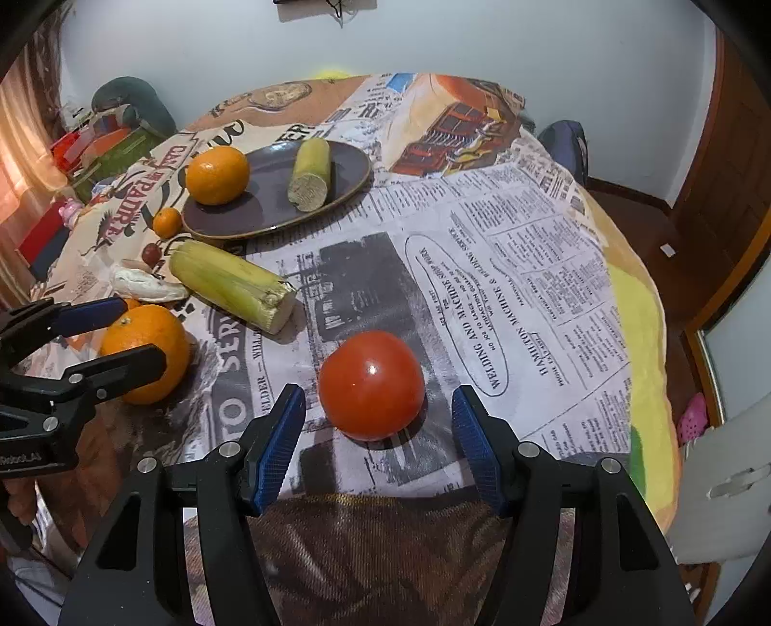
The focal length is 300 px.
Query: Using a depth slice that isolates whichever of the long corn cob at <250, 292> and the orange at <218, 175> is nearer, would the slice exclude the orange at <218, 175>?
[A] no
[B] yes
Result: B
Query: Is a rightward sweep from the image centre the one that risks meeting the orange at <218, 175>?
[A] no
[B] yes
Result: A
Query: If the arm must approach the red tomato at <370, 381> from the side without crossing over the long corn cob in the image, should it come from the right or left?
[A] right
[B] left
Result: A
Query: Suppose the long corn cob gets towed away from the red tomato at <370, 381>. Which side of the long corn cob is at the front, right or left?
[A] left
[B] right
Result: A
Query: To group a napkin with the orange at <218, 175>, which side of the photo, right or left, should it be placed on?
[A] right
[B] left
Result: B
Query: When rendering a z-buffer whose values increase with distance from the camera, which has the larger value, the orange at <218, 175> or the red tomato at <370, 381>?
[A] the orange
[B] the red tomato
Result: A
